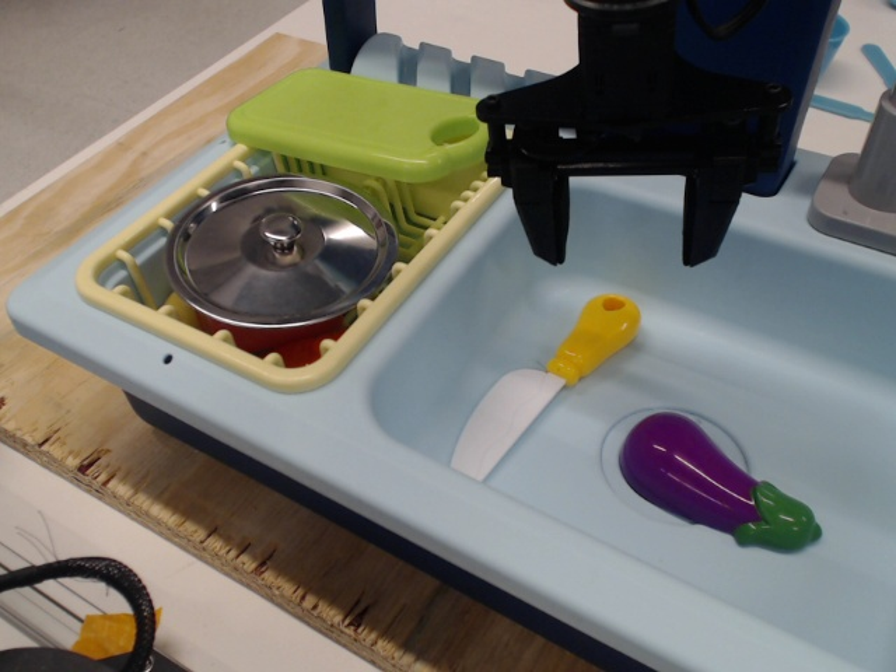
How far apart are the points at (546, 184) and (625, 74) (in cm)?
4.9
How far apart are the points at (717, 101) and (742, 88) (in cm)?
1.0
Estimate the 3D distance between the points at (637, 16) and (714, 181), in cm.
7.0
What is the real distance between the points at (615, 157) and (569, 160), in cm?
1.6
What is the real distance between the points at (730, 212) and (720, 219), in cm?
0.5
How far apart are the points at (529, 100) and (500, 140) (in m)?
0.018
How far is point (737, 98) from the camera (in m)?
0.274
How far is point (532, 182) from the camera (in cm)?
29.7
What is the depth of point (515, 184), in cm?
30.0
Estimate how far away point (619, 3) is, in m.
0.238
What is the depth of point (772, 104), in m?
0.270
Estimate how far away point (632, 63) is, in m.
0.259
